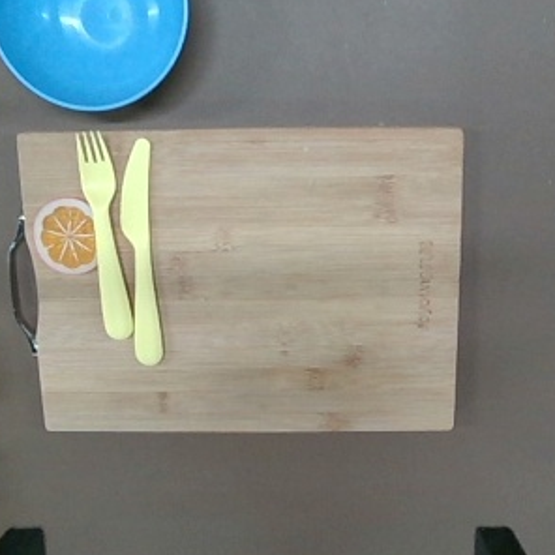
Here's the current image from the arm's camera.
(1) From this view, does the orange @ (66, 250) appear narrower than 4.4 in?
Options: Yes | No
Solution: Yes
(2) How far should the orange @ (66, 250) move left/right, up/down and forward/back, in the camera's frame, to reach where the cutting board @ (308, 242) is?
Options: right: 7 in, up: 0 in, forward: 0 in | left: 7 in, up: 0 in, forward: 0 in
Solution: right: 7 in, up: 0 in, forward: 0 in
